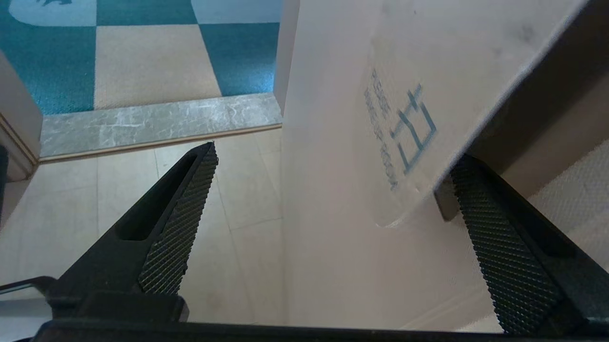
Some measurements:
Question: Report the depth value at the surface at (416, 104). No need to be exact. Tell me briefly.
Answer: I'd say 107 mm.

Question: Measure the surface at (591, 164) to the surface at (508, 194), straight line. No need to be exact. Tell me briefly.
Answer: My estimate is 32 mm.

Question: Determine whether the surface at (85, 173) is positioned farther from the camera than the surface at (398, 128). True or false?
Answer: True.

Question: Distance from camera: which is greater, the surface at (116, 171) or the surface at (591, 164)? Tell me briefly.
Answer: Farther: the surface at (116, 171)

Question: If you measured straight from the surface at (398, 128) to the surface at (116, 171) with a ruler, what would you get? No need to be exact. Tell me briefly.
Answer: I'd say 1221 mm.

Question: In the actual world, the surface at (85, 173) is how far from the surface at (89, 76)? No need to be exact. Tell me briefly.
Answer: Roughly 549 mm in a straight line.

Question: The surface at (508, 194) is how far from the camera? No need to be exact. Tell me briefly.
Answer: Roughly 93 mm.

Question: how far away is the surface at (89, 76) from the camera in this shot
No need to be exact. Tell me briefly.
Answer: 1374 mm from the camera.

